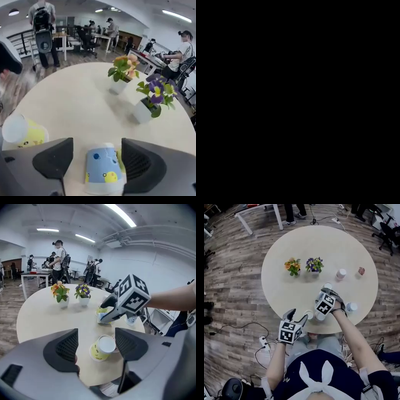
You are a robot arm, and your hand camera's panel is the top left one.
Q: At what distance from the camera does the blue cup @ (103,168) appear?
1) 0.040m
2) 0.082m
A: 2
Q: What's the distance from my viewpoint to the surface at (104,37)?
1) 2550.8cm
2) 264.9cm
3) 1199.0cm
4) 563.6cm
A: 2
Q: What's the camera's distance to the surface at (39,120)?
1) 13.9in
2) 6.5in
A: 2
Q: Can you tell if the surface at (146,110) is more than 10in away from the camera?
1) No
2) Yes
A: 1
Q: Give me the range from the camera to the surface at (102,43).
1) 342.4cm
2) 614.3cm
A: 1
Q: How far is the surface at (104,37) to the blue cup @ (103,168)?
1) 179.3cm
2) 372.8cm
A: 2
